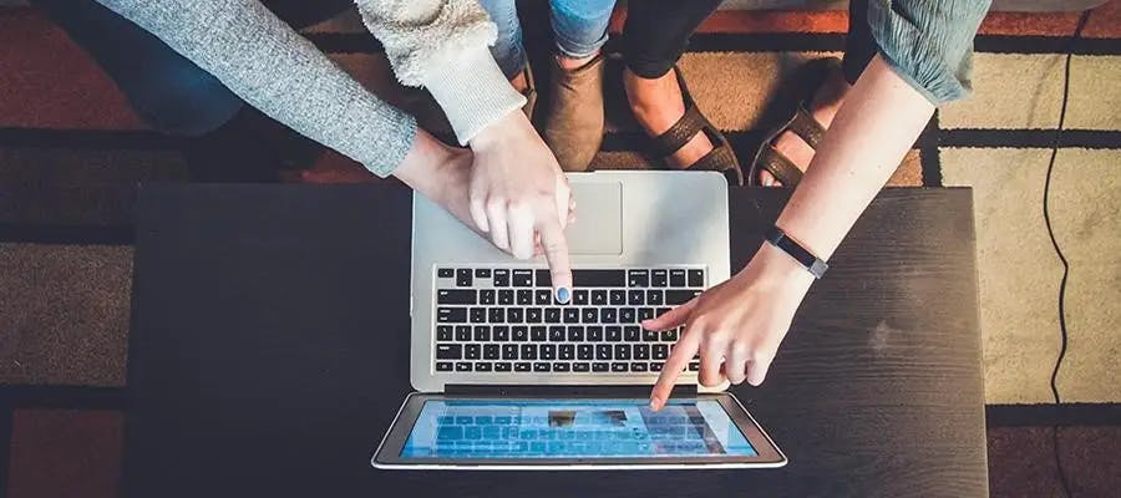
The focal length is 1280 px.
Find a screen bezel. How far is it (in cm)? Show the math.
Pixel: (572, 463)
Opposite edges: (381, 441), (785, 456)
Size in the image = √((785 - 381)² + (456 - 441)²) = 404 px
Real size ≈ 33.2 cm
Depth = focal length · real size / size in the image = 1280 · 33.2 / 404 = 105.2 cm
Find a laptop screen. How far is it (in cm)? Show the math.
Pixel: (573, 431)
Opposite edges: (411, 431), (750, 443)
Size in the image = √((750 - 411)² + (443 - 431)²) = 339 px
Real size ≈ 29.1 cm
Depth = focal length · real size / size in the image = 1280 · 29.1 / 339 = 109.9 cm
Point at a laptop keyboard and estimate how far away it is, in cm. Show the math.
Pixel: (552, 326)
Opposite edges: (437, 326), (701, 289)
Size in the image = √((701 - 437)² + (326 - 289)²) = 267 px
Real size ≈ 25.0 cm
Depth = focal length · real size / size in the image = 1280 · 25.0 / 267 = 119.9 cm
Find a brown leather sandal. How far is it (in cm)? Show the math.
Pixel: (799, 128)
Opposite edges: (757, 184), (835, 57)
Size in the image = √((835 - 757)² + (184 - 57)²) = 149 px
Real size ≈ 19.4 cm
Depth = focal length · real size / size in the image = 1280 · 19.4 / 149 = 166.7 cm
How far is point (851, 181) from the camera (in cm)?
112.4
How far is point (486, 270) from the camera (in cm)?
119.6
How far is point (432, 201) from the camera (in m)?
1.188
